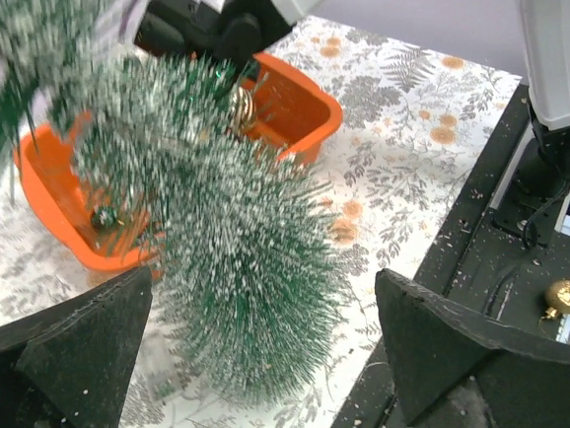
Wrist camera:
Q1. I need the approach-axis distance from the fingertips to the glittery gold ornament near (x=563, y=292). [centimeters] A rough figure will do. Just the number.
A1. 14

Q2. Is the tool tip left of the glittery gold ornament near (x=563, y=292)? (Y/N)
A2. Y.

